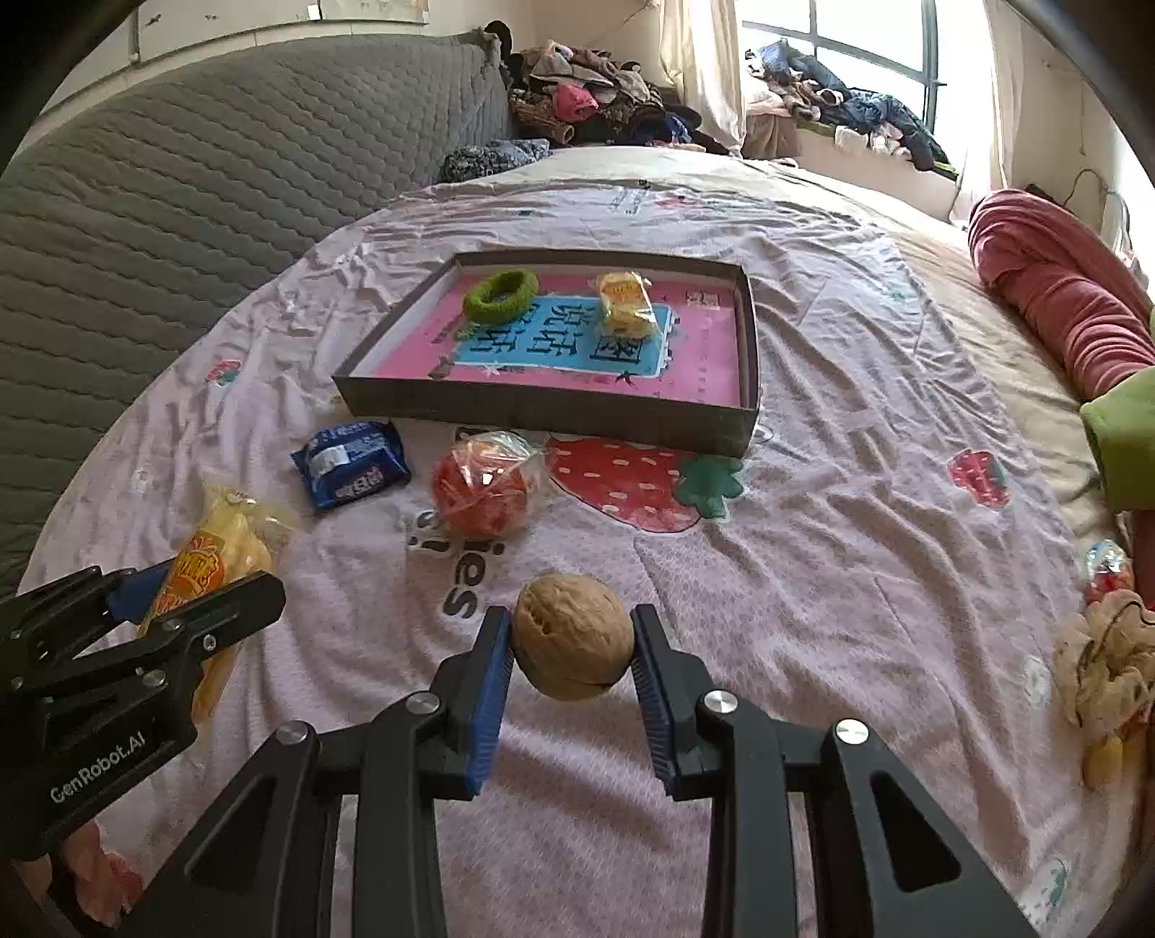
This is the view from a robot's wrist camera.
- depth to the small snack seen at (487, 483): 19.1cm
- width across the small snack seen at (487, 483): 5.7cm
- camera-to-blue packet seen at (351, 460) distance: 24.9cm
